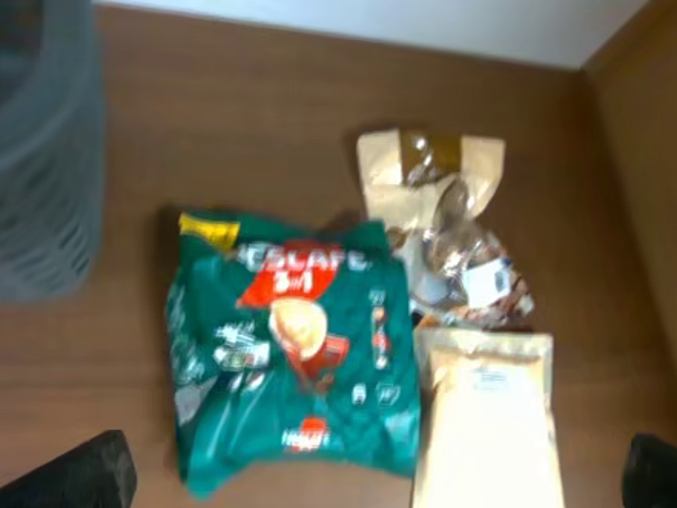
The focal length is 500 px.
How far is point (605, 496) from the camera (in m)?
0.509
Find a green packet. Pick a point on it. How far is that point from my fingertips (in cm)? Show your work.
Where the fingertips would meet: at (378, 457), depth ≈ 9.5 cm
Green packet: at (289, 316), depth ≈ 41.1 cm
Forward = object depth - fingertip depth = 41.1 - 9.5 = 31.6 cm
Right of the fingertips ≈ -7.4 cm
Down from the fingertips ≈ 0.0 cm
Straight-line distance = √(forward² + right² + down²) = √(31.6² + (-7.4)² + 0.0²) = 32.5 cm
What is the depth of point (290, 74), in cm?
56.9
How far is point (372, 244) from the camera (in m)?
0.487
